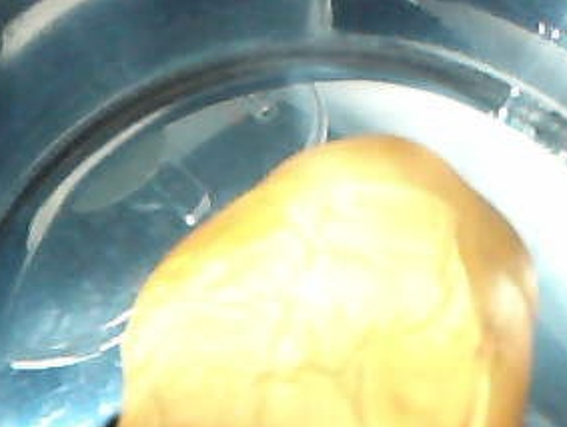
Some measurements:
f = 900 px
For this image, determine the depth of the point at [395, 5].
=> About 156 mm from the camera.
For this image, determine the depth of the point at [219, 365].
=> About 91 mm from the camera.
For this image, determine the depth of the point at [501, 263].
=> About 99 mm from the camera.
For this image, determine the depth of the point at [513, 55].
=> About 152 mm from the camera.
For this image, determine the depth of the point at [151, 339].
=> About 96 mm from the camera.
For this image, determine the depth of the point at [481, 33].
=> About 153 mm from the camera.
